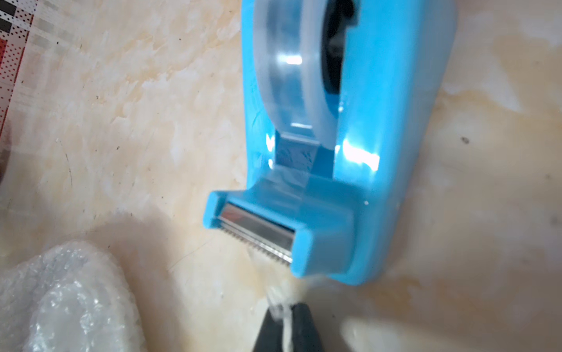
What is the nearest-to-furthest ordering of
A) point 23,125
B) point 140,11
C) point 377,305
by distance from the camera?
point 377,305 < point 140,11 < point 23,125

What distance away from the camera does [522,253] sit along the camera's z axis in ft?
0.222

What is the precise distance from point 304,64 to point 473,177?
0.058m

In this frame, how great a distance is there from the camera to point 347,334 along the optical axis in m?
0.090

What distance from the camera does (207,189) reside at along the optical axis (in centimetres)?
14.2

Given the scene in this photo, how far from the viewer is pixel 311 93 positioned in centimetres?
6.7

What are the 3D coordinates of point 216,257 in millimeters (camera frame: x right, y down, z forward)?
(-32, 38, 130)

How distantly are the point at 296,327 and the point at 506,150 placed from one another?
0.079 meters

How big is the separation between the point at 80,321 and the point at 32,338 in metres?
0.028

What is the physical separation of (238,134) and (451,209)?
0.097m

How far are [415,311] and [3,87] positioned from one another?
2.525ft

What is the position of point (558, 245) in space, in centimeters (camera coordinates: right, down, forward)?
(6.8, 1.6, 6.4)

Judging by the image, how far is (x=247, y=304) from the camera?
0.380 feet

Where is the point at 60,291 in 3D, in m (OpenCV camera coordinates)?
(-0.120, 0.059, 0.143)

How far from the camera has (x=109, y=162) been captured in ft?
0.705

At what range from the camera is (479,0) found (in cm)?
8.2

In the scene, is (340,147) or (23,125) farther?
(23,125)

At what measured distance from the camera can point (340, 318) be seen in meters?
0.092

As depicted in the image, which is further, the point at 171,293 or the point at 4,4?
the point at 4,4

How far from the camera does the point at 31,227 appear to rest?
1.006 feet

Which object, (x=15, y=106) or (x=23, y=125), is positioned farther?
(x=15, y=106)

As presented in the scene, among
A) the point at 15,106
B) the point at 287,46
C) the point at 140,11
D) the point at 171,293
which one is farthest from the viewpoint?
the point at 15,106

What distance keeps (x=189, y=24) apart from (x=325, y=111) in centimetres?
15.5
